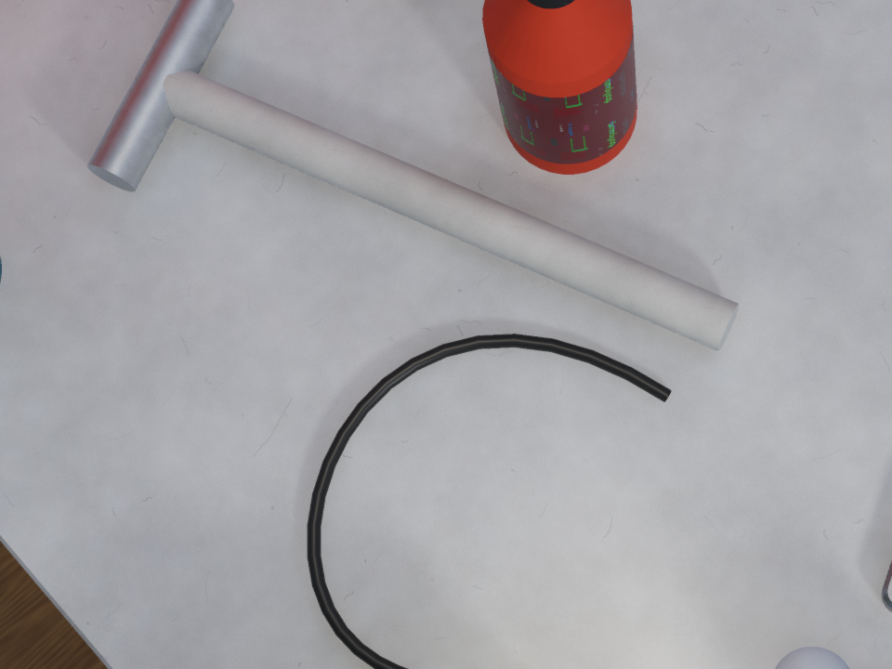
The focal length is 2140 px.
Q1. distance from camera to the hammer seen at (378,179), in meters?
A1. 1.047 m

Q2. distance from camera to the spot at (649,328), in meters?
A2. 1.038 m

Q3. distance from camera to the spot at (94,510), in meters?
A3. 1.042 m

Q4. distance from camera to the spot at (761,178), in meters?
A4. 1.053 m

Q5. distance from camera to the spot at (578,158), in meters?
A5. 1.043 m

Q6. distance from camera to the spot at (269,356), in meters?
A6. 1.054 m

